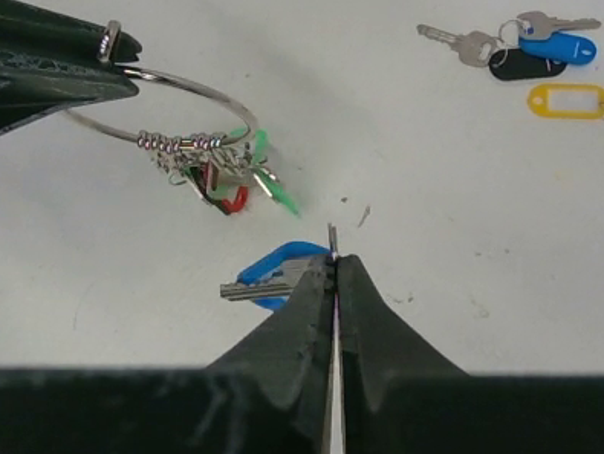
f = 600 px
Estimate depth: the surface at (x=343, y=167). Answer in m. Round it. Approximately 0.37 m.
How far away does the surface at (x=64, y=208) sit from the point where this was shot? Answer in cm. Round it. Approximately 40 cm.
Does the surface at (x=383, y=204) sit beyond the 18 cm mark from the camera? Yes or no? Yes.
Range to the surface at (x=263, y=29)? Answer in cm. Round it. Approximately 41 cm.
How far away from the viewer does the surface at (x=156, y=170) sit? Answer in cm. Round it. Approximately 39 cm.
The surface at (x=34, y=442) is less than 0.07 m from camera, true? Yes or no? Yes.
